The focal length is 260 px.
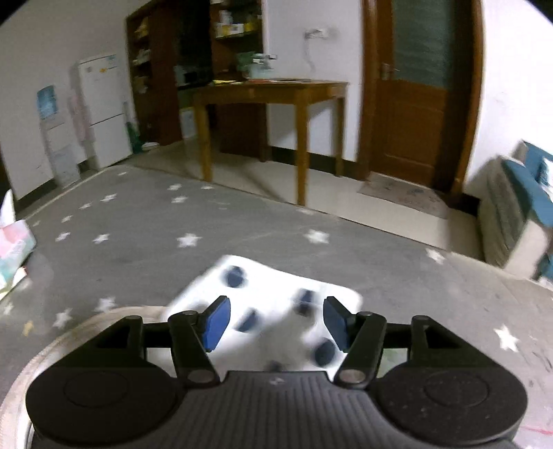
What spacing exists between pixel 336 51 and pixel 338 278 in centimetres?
189.9

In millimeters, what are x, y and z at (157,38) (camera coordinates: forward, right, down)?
(2185, -1479, -2488)

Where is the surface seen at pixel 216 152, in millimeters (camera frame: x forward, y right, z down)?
(2579, -638, -927)

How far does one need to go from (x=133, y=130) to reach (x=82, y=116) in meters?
0.791

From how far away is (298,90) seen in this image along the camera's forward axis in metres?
1.067

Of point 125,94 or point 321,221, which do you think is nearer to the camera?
point 321,221

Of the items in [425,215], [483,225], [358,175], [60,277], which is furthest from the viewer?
[358,175]

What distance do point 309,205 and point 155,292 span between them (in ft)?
4.933

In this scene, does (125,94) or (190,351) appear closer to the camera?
(190,351)

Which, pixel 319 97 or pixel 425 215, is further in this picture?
pixel 425 215

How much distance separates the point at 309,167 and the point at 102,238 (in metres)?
2.020

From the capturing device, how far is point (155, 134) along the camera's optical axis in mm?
2995

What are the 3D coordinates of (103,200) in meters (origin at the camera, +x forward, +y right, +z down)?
(0.373, -0.303, -0.069)

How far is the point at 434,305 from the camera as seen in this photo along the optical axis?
0.608 ft

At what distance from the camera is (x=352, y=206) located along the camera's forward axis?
1619mm

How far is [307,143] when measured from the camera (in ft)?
4.082

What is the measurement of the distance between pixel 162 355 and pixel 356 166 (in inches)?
78.65

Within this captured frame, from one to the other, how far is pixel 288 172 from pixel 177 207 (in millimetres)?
1835

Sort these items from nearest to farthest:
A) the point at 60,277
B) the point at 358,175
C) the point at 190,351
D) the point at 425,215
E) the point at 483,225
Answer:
the point at 190,351 → the point at 60,277 → the point at 483,225 → the point at 425,215 → the point at 358,175

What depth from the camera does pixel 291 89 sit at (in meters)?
1.081

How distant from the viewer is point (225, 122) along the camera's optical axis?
2.322 metres

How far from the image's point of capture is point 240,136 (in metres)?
2.339

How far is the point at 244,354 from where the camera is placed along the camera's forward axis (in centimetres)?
16.1
